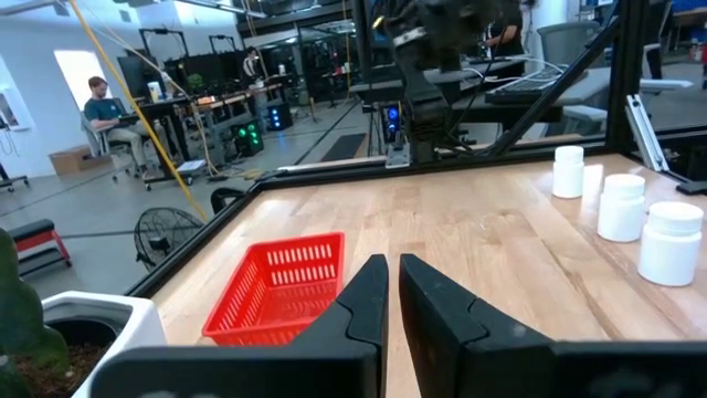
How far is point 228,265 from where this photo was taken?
49.9 centimetres

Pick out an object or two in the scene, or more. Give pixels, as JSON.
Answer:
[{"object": "bright red mesh basket", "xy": [276, 284]}]

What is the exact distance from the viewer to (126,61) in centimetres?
377.1

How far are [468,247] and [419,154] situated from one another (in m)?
0.327

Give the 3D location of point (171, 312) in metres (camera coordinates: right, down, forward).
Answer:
(-0.215, 0.127, 0.414)

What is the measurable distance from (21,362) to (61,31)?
19.744 feet

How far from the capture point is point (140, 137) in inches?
161.69

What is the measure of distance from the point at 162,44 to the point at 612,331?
16.828 ft

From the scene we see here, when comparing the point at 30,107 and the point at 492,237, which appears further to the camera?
the point at 30,107

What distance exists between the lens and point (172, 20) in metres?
4.464

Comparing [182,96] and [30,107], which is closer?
[182,96]

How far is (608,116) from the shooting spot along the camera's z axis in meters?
0.654

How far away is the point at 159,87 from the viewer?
390.8 cm

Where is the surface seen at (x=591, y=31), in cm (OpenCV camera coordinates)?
(114.2, -83.4, 171.8)

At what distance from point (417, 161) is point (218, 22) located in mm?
4863

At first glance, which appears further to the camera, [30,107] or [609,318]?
[30,107]

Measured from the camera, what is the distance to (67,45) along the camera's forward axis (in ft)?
14.919

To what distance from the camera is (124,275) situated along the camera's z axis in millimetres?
2339
